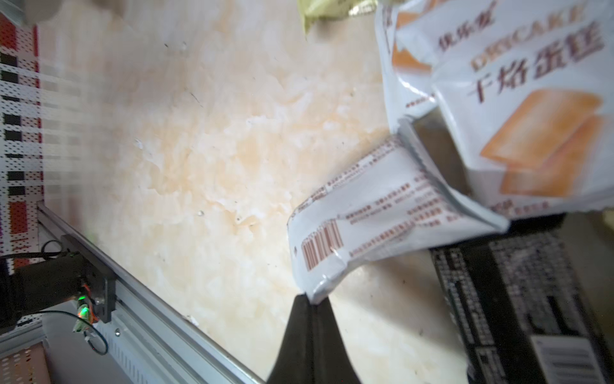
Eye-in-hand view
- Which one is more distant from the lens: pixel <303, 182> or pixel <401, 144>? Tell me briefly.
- Pixel <303, 182> is deeper.
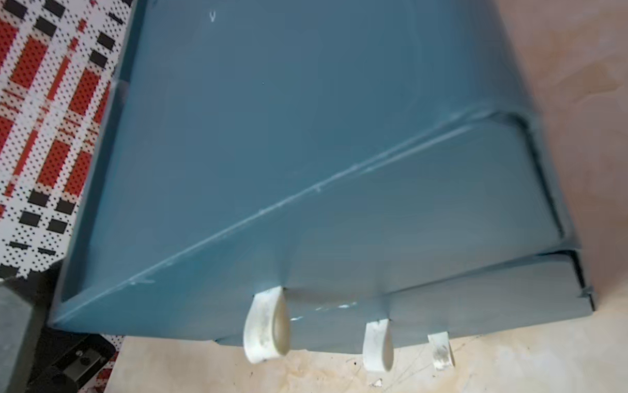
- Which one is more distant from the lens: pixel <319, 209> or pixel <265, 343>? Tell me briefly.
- Pixel <265, 343> is deeper.
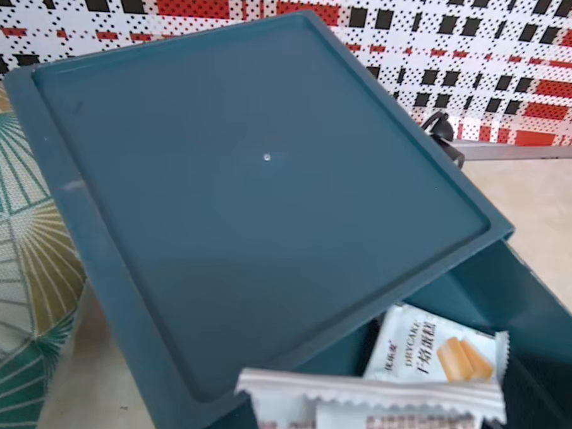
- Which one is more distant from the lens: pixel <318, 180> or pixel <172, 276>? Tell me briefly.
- Pixel <318, 180> is deeper.
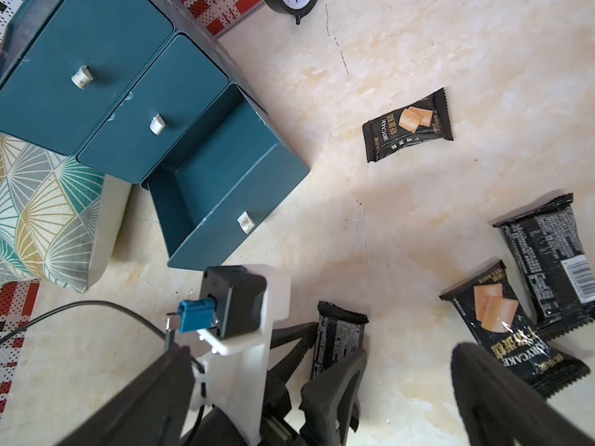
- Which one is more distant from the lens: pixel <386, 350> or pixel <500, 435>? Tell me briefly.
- Pixel <386, 350> is deeper.
